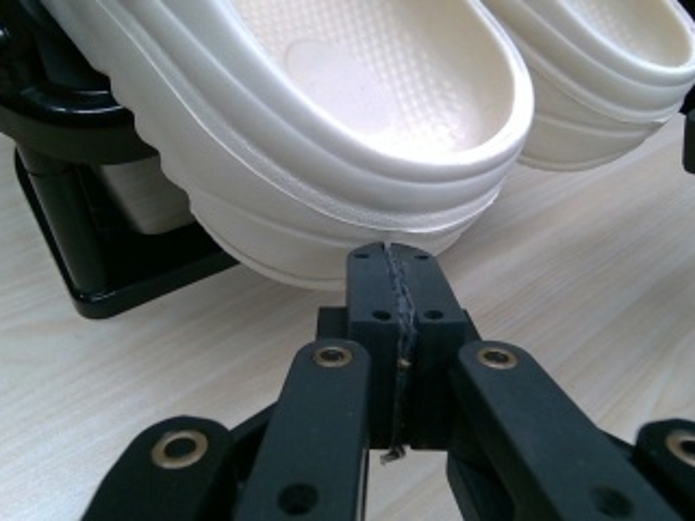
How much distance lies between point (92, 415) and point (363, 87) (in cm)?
16.6

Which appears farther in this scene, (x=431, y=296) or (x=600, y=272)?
(x=600, y=272)

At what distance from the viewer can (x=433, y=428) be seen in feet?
0.27

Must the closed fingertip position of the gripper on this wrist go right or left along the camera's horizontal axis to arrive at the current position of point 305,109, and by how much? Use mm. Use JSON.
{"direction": "left", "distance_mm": 17}

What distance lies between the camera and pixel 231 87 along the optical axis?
8.5 cm

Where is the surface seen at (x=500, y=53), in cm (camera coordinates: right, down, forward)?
(5.0, -6.8, 15.4)

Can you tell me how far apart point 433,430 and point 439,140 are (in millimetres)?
109

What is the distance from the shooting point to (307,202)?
0.10 metres

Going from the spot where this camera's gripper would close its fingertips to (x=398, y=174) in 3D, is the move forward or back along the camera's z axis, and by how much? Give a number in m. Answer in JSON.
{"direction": "back", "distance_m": 0.018}

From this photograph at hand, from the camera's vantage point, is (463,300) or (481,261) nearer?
(463,300)

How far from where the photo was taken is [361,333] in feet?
0.26

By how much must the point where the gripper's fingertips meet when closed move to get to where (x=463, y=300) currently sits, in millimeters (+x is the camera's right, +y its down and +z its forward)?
(53, 14, 140)

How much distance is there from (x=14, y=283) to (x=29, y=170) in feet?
0.29

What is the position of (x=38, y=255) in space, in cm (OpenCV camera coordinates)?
(-15.9, -0.3, 24.0)

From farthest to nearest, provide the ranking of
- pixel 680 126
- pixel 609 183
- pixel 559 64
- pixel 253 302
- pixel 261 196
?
pixel 680 126, pixel 609 183, pixel 253 302, pixel 559 64, pixel 261 196

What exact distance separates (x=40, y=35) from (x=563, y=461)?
0.18m

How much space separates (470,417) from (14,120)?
0.526ft

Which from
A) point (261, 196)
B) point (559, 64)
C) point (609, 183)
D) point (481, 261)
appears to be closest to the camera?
point (261, 196)

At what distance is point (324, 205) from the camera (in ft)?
0.33

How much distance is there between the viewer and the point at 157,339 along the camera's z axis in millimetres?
215

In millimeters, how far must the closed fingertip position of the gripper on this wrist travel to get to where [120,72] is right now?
88

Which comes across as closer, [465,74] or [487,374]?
[487,374]

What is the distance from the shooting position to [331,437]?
57mm

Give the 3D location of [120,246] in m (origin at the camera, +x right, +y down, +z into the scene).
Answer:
(-0.114, -0.007, 0.236)

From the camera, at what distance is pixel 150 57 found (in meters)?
0.10

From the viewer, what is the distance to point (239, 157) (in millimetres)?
92

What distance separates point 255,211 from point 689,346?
0.26 meters
